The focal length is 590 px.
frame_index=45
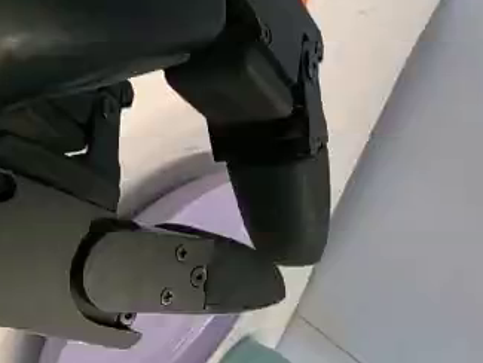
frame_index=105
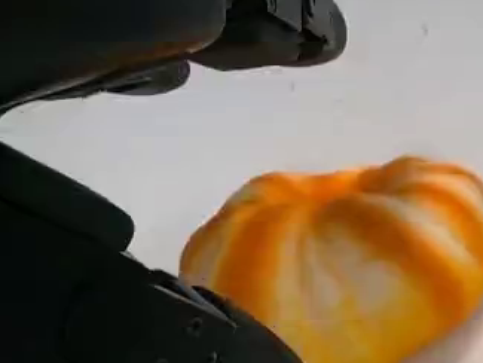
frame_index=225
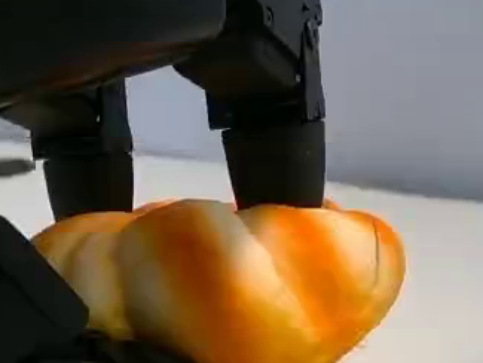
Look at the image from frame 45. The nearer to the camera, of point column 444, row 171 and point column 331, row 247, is point column 444, row 171.
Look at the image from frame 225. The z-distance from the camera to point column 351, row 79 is 0.425 m.
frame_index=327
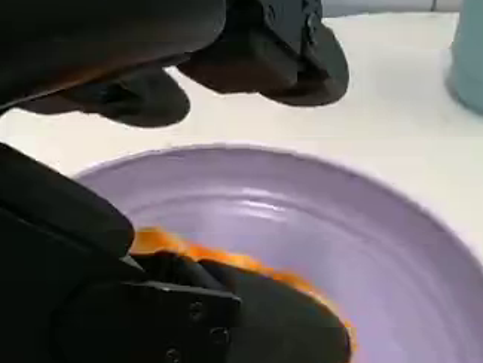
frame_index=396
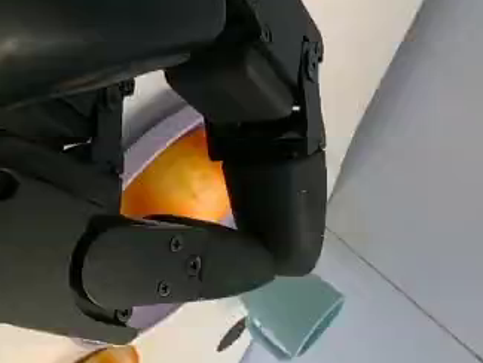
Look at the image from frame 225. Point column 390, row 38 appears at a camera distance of 0.405 m.
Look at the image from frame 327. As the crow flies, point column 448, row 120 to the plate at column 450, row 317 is 0.155 m.
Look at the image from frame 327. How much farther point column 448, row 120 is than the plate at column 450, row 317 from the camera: 0.125 m.
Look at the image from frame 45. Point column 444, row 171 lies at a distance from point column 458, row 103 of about 0.062 m.
